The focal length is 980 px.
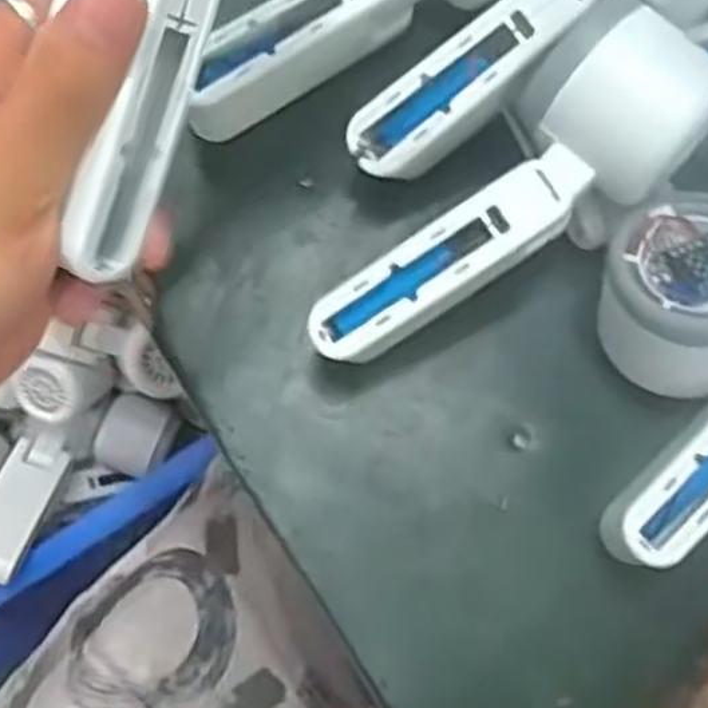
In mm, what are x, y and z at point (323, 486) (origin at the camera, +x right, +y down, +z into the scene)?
(-11, 48, 365)

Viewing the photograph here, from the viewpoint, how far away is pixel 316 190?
39.2 centimetres

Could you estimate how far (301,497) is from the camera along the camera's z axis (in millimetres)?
363

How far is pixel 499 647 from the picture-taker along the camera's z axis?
14.07 inches

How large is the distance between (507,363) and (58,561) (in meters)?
0.413

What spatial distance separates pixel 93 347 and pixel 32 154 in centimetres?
43.2

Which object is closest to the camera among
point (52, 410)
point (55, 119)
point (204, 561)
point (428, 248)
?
point (55, 119)

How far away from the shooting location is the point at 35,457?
2.321 ft

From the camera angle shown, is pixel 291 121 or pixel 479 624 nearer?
pixel 479 624

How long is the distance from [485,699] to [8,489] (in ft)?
1.420

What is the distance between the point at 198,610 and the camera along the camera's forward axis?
20.81 inches

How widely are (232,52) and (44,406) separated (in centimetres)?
39.3

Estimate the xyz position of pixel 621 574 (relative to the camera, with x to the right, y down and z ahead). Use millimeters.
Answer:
(96, 79, 359)

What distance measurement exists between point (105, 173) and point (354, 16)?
5.80 inches

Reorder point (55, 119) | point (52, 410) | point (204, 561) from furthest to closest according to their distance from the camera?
1. point (52, 410)
2. point (204, 561)
3. point (55, 119)

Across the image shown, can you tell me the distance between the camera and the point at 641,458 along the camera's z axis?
367 mm

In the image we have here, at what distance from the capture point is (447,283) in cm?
33.4

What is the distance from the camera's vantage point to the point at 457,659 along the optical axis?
1.166 feet

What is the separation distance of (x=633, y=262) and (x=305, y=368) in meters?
0.128

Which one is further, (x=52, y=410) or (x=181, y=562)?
(x=52, y=410)

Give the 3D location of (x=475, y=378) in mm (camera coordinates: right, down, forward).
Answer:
(47, 9, 377)

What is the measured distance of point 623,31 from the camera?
1.032ft

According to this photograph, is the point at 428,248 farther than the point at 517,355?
No
